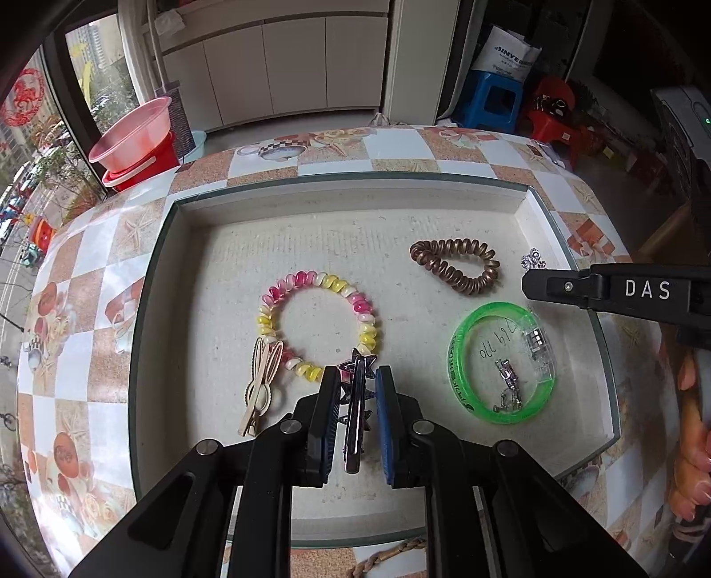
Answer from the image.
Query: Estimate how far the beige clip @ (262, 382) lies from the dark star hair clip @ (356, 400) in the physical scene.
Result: My estimate is 6 cm.
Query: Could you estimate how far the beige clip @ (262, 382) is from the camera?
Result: It's roughly 14 cm from the lens.
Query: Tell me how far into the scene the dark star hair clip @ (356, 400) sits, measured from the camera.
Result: It's about 11 cm away.
